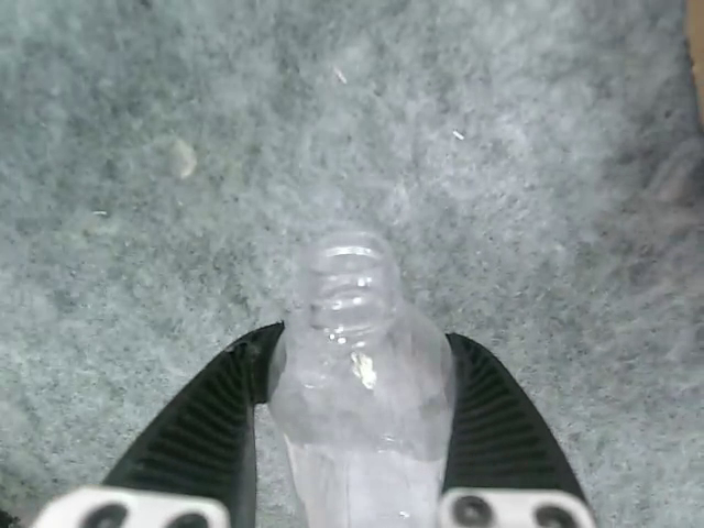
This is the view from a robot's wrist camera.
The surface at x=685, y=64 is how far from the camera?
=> 11.9 centimeters.
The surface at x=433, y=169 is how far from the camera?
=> 13.1 centimeters.
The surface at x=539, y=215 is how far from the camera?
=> 13.7 centimeters.
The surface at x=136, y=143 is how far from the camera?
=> 12.7 centimeters.
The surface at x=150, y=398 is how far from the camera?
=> 16.4 centimeters.
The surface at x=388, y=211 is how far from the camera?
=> 13.6 centimeters.
